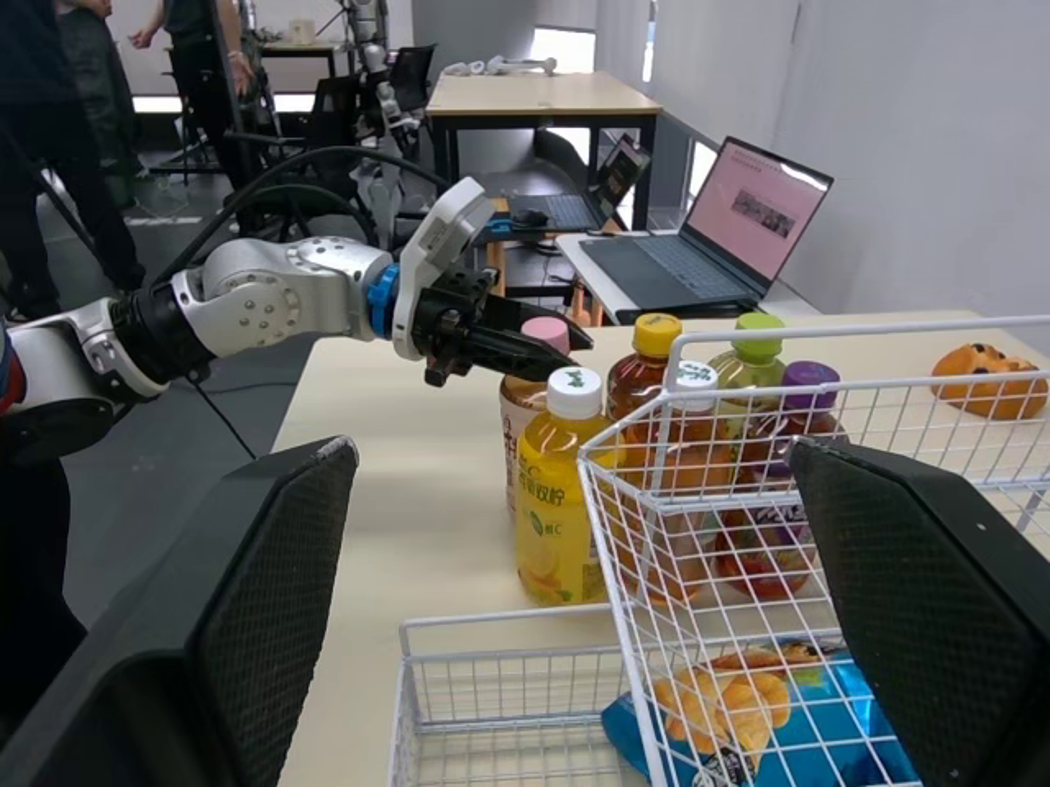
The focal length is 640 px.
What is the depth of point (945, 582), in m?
0.067
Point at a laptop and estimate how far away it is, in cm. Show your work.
Location: (757, 204)
Opposite edges: (633, 299), (812, 171)
Apparent size = sqrt((812 - 633)^2 + (299 - 171)^2) = 220 px
True size: about 35.7 cm
Distance = focal length * true size / apparent size = 640 * 35.7 / 220 = 103.9 cm
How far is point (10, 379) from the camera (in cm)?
34.4
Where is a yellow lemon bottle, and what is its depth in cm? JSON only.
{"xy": [560, 569], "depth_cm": 37.9}
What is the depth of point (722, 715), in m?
0.249
